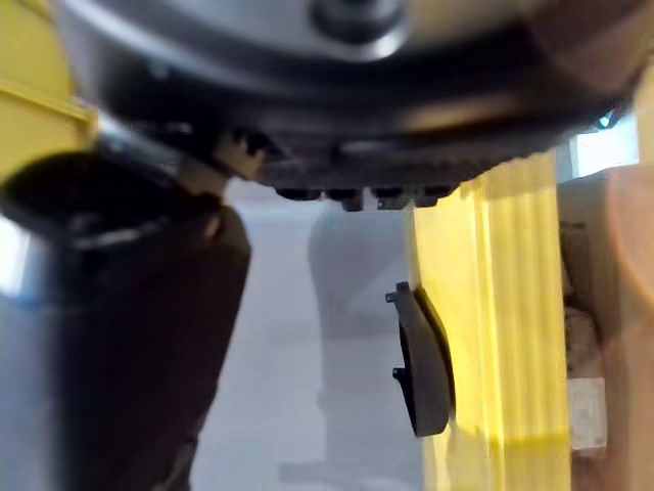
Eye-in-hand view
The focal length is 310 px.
The spot at pixel (286,152) lies at roughly 0.06 metres from the camera.
The distance separating the spot at pixel (279,163) and the spot at pixel (477,384) is roughly 0.20 metres.
The spot at pixel (499,325) lies at a distance from the spot at pixel (455,395) of about 0.12 metres.
